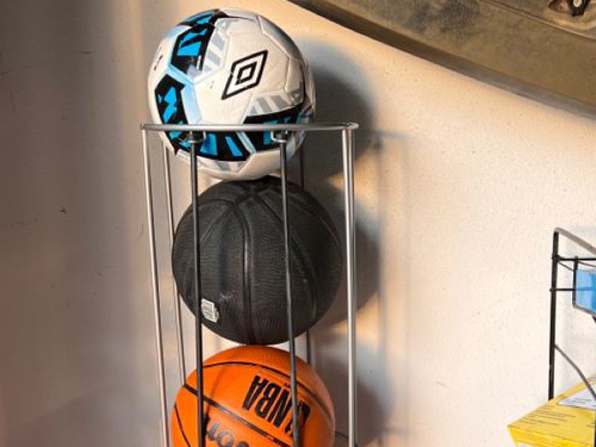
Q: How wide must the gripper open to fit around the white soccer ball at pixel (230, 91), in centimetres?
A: It's about 21.4 cm across.
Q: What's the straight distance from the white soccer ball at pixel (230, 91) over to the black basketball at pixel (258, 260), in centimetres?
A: Somewhere around 22.8 cm.
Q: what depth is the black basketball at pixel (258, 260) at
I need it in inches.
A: The camera is 61.0 in from the black basketball at pixel (258, 260).
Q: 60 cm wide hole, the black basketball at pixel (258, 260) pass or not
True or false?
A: True
